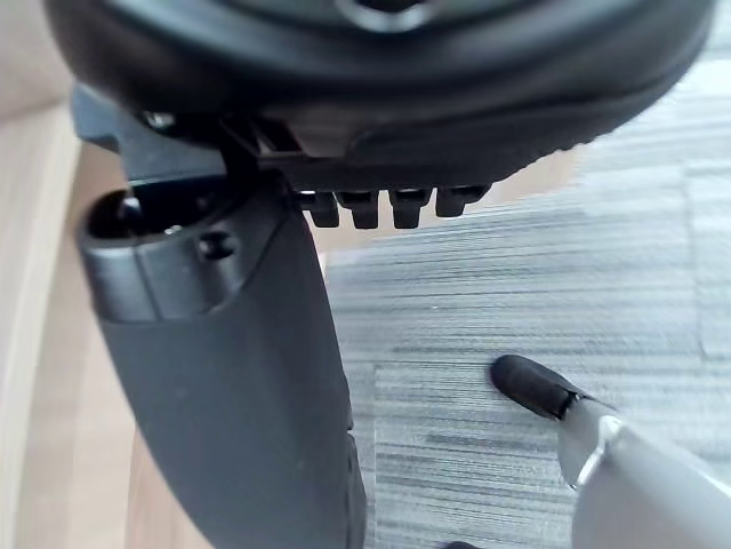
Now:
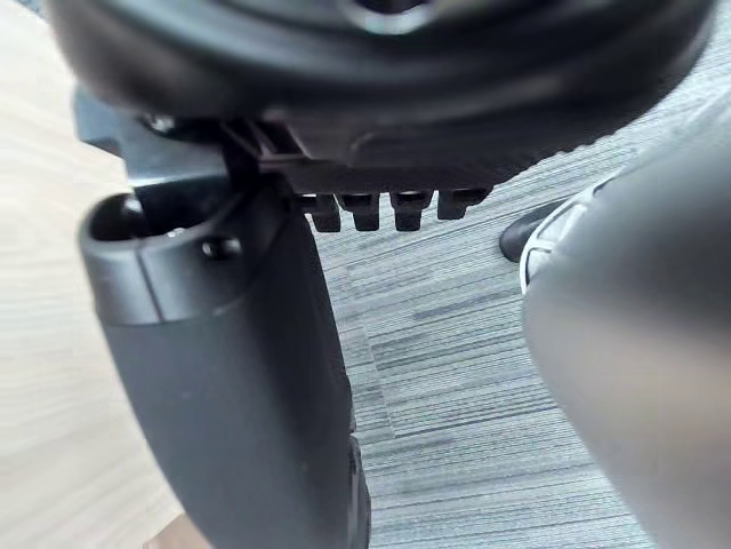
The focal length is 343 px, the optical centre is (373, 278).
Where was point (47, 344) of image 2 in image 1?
[73, 451]
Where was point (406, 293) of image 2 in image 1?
[425, 410]
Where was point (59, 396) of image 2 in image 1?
[69, 501]
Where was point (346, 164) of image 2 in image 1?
on the gripper
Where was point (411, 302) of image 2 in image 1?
[429, 422]
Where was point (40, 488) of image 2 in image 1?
out of view
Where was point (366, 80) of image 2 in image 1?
on the gripper
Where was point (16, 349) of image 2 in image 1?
[46, 457]
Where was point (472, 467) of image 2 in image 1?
out of view
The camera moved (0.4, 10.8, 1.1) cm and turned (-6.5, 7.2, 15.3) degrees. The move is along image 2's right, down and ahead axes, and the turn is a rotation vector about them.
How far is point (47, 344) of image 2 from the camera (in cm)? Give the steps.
In image 1: (73, 451)
Lens distortion: small
With the camera's turn undone = (73, 451) rotated by (6.5, -7.2, -15.3) degrees = (69, 502)
Disparity in y = 502 - 344 = 158 px
Pixels from centre = 502 - 278 = 224 px
Depth = (focal length · move down - pixels from centre · move ahead) / disparity = (343 · 10.8 - 224 · 1.1) / 158 = (3704.4 - 246.4) / 158 = 3458 / 158 = 21.9 cm
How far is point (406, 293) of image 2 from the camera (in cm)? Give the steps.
In image 1: (425, 410)
Lens distortion: small
With the camera's turn undone = (425, 410) rotated by (6.5, -7.2, -15.3) degrees = (407, 354)
Disparity in y = 354 - 293 = 61 px
Pixels from centre = 354 - 278 = 76 px
Depth = (focal length · move down - pixels from centre · move ahead) / disparity = (343 · 10.8 - 76 · 1.1) / 61 = (3704.4 - 83.6) / 61 = 3620.8 / 61 = 59.4 cm
